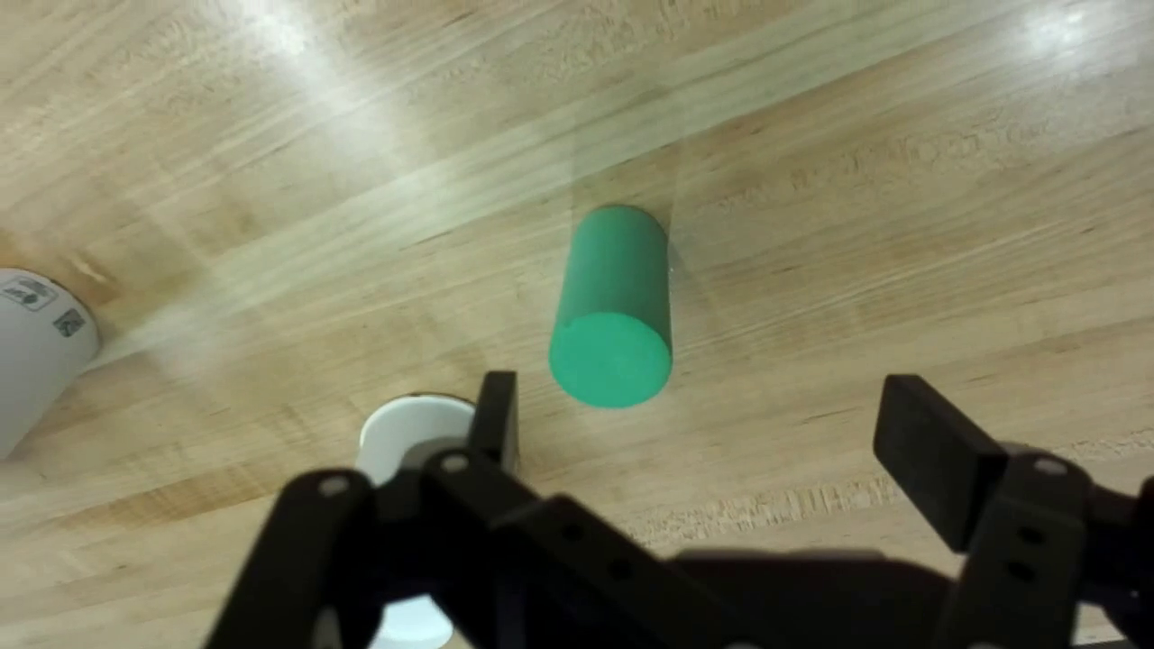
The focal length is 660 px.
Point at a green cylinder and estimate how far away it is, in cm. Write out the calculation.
Position in the image: (613, 316)
Edge pixels: (556, 306), (671, 306)
Size in pixels = 671 - 556 = 115 px
Actual size ≈ 3.6 cm
Depth = focal length · actual size / size in pixels = 660 · 3.6 / 115 = 20.7 cm
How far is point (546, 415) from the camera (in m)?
0.323
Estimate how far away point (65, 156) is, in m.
0.273
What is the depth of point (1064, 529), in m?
0.091
